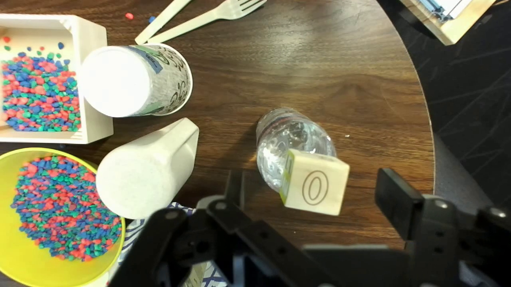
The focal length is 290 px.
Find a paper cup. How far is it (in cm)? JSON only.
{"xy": [171, 79], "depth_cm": 30.6}
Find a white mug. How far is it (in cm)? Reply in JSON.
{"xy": [148, 171], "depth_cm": 28.5}
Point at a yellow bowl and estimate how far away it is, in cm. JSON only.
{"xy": [60, 223], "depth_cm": 38.6}
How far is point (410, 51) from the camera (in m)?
1.34
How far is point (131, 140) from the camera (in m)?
0.39
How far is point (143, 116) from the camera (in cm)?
38.1
